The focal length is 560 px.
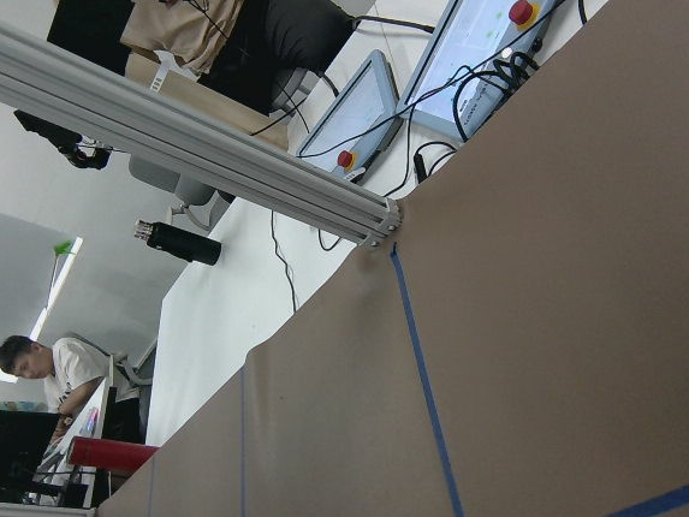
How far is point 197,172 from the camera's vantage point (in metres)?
0.573

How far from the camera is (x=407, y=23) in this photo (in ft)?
3.287

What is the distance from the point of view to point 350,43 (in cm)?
122.5

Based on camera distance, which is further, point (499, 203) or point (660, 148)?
point (499, 203)

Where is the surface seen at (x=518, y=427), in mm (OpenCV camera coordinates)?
(142, 138, 453)

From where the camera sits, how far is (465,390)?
0.512m

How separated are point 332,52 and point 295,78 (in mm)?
298

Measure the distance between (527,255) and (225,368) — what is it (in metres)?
0.909

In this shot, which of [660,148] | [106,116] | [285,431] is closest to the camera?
[660,148]

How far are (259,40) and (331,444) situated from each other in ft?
4.088

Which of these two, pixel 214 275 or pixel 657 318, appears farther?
pixel 214 275

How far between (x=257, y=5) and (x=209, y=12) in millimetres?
138

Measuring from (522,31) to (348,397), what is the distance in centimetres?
50.8

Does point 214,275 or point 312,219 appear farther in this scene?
point 214,275

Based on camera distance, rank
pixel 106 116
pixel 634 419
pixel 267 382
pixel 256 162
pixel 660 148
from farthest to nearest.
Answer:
pixel 267 382 > pixel 256 162 > pixel 106 116 > pixel 660 148 > pixel 634 419

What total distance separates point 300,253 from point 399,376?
1.860 ft

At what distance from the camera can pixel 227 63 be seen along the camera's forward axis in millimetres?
1622

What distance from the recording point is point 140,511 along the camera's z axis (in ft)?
3.729

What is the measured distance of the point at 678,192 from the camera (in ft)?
1.316

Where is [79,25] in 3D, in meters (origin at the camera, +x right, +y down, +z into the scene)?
(-0.512, -0.451, 1.076)

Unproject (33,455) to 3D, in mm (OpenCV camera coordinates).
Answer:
(-1154, 729, 2060)

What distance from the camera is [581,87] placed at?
507 mm

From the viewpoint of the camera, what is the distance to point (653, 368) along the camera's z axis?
0.378m
